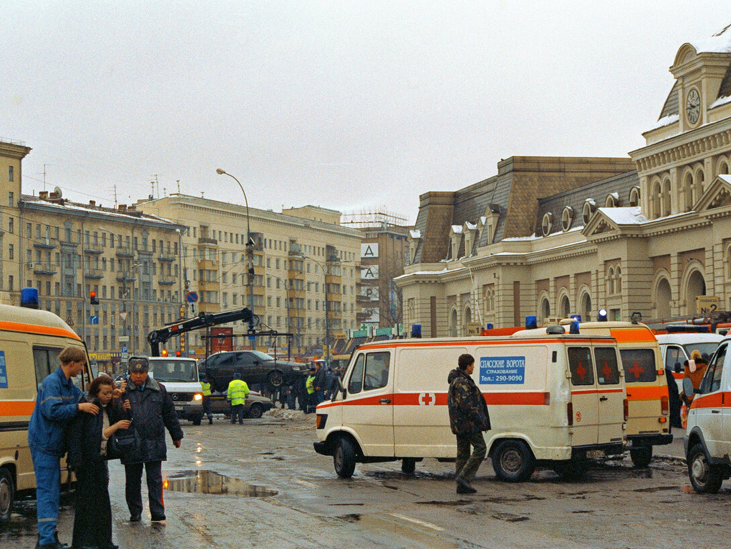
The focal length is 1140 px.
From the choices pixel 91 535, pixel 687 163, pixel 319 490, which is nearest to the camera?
pixel 91 535

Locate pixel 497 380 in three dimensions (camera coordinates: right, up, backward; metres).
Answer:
(1.92, -1.55, -16.69)

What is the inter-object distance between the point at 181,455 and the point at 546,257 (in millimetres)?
50348

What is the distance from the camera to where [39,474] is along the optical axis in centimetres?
1001

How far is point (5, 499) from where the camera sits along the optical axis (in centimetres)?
1217

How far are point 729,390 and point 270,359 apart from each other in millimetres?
31608

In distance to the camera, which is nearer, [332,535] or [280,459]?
[332,535]

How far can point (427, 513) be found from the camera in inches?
506

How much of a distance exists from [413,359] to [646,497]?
14.3 feet

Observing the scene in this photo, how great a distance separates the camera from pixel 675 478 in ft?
55.8

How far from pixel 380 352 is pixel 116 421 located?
6.51 metres

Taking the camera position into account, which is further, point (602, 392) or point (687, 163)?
point (687, 163)

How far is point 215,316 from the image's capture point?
37436 mm

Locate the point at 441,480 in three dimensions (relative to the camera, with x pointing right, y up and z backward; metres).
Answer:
(1.12, -3.05, -16.92)

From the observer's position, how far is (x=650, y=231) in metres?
54.8

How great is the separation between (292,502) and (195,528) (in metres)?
2.44

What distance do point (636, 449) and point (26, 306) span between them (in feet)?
34.1

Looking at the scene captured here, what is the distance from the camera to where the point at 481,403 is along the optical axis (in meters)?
14.8

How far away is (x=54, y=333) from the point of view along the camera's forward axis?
44.8ft

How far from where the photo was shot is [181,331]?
38.6 metres

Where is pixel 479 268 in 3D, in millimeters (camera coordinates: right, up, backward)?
(7821, 414, -78252)

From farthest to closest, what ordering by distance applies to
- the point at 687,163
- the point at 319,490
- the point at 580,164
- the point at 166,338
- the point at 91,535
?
the point at 580,164 > the point at 687,163 > the point at 166,338 > the point at 319,490 > the point at 91,535

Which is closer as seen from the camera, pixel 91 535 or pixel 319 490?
pixel 91 535
